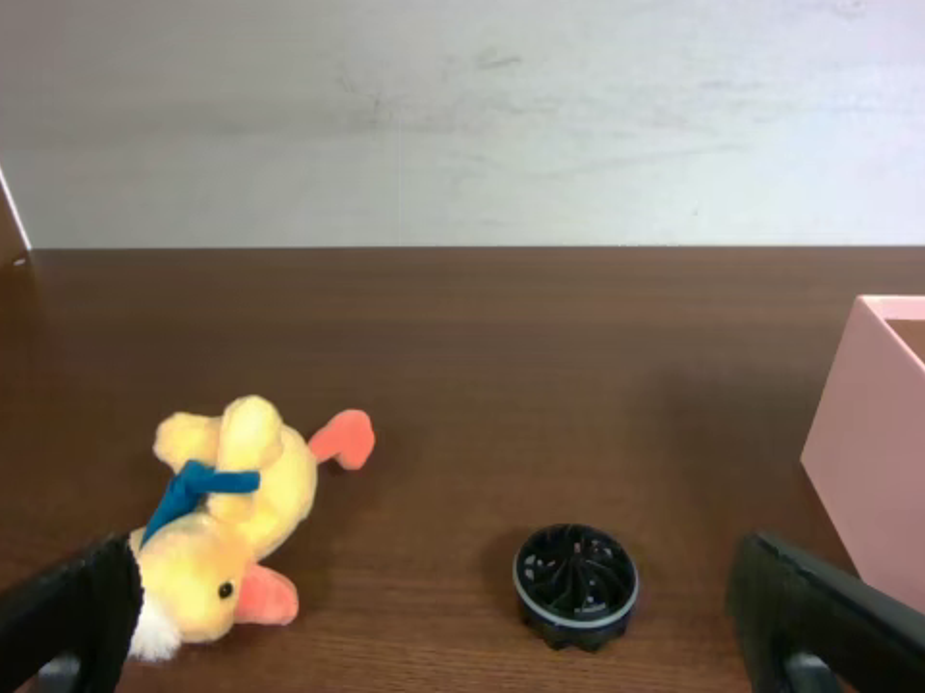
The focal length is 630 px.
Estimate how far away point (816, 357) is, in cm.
43.2
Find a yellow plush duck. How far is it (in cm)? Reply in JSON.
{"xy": [239, 459], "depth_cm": 27.7}
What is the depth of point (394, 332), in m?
0.493
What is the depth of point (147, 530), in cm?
26.5
